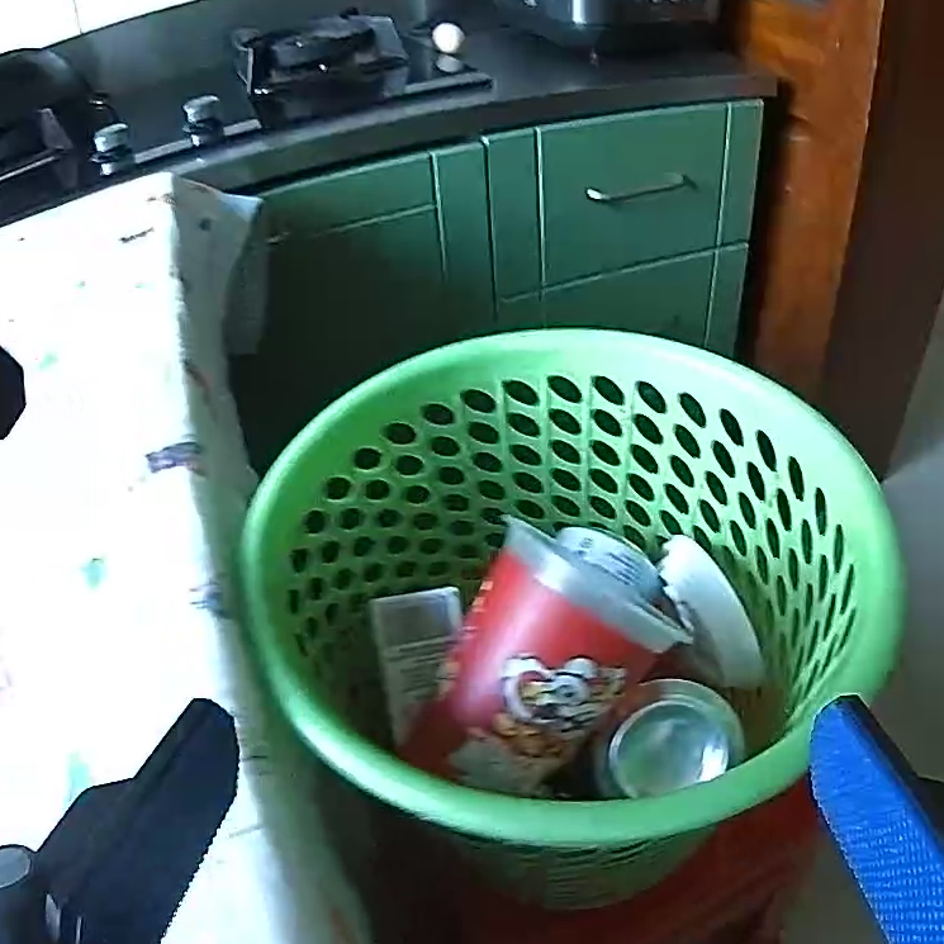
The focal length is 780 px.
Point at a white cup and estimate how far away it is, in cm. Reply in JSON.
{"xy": [712, 603], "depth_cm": 38.1}
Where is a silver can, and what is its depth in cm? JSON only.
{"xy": [668, 743], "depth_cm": 30.5}
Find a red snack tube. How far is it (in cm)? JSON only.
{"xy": [535, 660], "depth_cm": 28.4}
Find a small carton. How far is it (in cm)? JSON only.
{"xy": [414, 648], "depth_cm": 35.0}
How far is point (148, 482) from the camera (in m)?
0.315
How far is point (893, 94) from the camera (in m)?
0.784
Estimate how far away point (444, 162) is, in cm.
77.0
